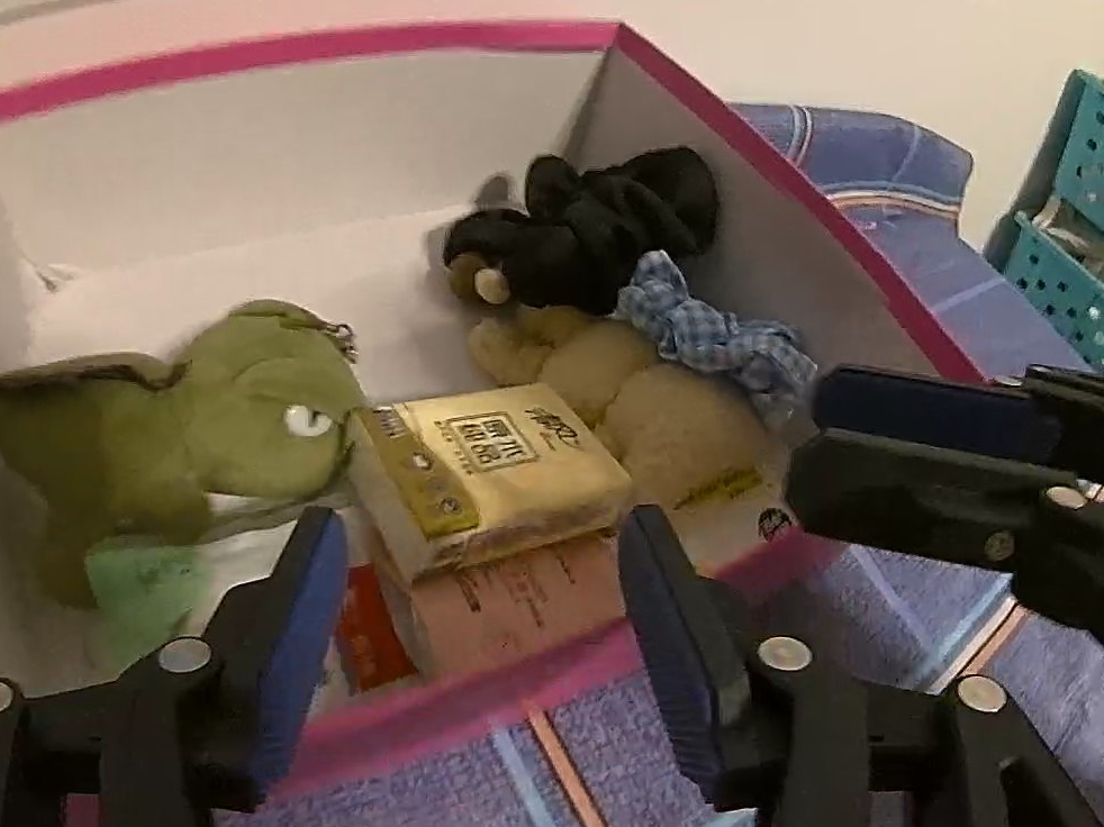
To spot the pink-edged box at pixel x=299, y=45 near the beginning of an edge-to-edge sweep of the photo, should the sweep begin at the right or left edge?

left

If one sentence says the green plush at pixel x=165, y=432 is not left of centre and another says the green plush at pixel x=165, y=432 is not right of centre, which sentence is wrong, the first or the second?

the first

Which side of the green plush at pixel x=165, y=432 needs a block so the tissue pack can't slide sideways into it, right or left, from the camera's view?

right

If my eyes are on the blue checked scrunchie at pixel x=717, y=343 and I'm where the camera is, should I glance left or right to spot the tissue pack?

left

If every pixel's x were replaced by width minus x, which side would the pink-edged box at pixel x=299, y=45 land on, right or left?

right

